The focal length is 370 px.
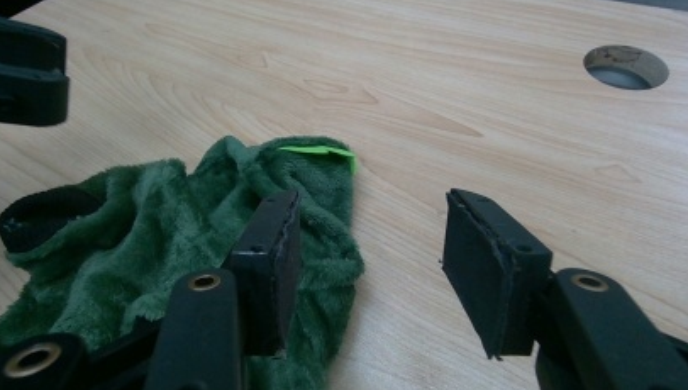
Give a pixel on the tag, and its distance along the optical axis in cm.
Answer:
(319, 150), 19.0 cm

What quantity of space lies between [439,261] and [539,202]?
0.06 metres

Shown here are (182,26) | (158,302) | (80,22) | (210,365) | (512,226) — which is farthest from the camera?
(80,22)

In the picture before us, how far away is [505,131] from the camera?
0.729ft

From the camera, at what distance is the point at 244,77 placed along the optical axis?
28.2cm

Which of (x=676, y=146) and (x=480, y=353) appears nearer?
(x=480, y=353)

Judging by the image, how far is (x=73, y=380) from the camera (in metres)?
0.05

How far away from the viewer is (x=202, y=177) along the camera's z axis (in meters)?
0.21

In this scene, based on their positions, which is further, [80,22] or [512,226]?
[80,22]

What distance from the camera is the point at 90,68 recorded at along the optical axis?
0.31m

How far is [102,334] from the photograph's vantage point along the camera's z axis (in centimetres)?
14.3

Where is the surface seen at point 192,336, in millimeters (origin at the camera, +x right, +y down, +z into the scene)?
(-23, 21, 55)

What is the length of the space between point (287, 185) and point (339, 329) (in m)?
0.07

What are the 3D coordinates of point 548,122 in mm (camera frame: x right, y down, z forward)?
(124, -44, 222)

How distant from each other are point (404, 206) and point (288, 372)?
0.335 feet

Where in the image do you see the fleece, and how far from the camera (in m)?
[153,238], 0.175 m

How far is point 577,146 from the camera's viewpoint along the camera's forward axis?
0.21m

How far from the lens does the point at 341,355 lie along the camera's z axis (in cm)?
15.8

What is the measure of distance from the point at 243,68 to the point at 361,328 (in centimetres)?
21.9
